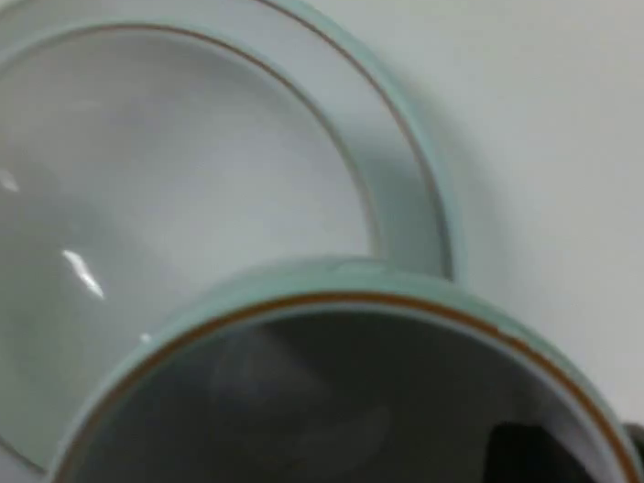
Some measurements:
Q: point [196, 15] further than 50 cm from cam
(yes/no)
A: no
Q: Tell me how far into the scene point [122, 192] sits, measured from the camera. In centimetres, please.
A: Point [122, 192] sits about 26.1 cm away.
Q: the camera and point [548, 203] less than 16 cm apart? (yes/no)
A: no
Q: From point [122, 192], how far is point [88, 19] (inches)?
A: Around 2.2 in.
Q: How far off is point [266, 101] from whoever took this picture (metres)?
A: 0.271 m, roughly.
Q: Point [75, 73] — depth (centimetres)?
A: Somewhere near 26.1 cm.
